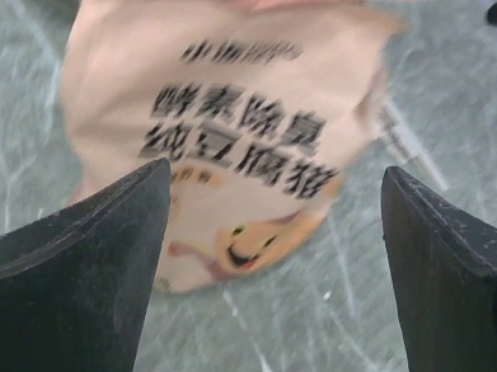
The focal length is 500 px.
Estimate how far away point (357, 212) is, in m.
0.528
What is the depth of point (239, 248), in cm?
33.6
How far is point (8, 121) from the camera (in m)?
0.418
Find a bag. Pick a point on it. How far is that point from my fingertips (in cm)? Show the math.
Where the fingertips would meet: pixel (274, 174), depth ≈ 14.9 cm
Bag: pixel (226, 67), depth ≈ 26.6 cm
Forward = object depth - fingertip depth = 26.6 - 14.9 = 11.7 cm
Right of the fingertips ≈ -3.0 cm
Down from the fingertips ≈ -4.3 cm
Distance = √(forward² + right² + down²) = √(11.7² + (-3.0)² + (-4.3)²) = 12.8 cm
